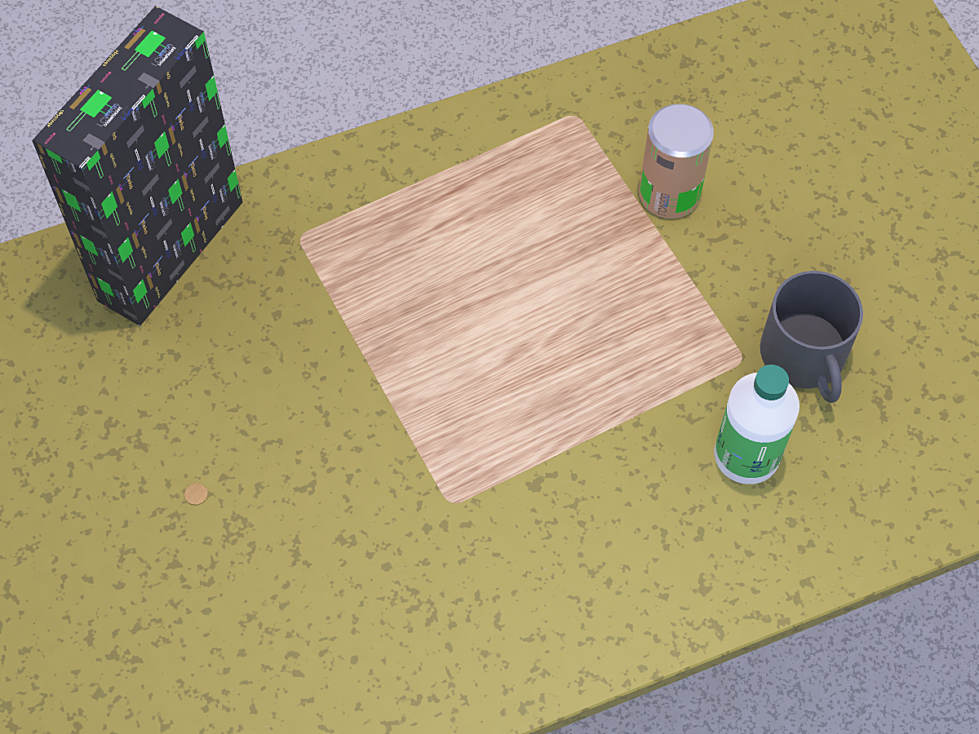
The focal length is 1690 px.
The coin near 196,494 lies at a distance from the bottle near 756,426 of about 1.8 feet.
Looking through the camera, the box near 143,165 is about 5.2 feet away.
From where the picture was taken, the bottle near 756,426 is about 5.1 feet away.
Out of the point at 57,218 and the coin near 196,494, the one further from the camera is the point at 57,218.
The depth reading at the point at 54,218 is 8.7 feet.
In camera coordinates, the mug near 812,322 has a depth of 5.7 feet.
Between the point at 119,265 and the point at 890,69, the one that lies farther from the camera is the point at 890,69.
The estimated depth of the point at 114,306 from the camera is 5.7 feet.
